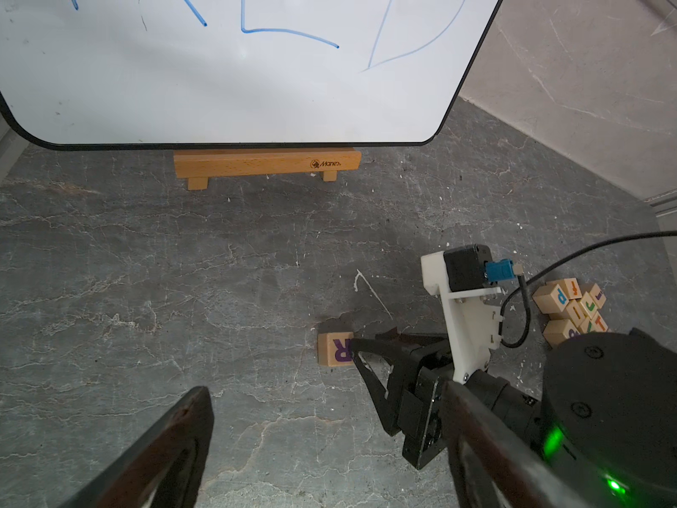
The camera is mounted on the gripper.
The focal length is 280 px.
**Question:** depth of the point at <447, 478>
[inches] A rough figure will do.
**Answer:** 13 inches

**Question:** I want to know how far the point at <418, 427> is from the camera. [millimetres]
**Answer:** 209 millimetres

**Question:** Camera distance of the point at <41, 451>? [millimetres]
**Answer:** 203 millimetres

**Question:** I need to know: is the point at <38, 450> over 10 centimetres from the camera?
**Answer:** yep

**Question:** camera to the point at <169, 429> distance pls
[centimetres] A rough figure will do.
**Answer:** 8 centimetres

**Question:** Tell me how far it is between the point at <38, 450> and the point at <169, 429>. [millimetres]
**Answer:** 234 millimetres

